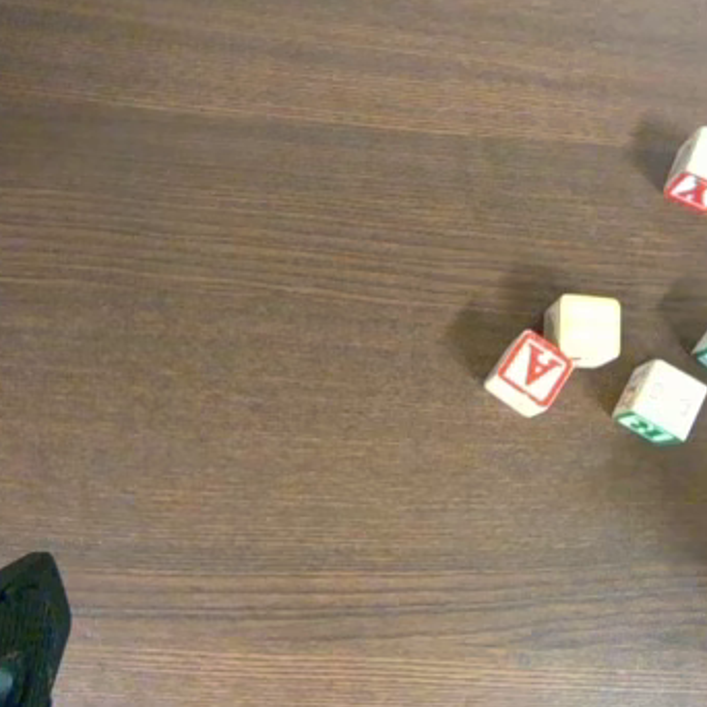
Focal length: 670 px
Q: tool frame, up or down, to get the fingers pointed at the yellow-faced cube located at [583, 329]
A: The gripper should go down.
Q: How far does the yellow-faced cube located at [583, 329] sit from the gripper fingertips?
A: It's 26.1cm.
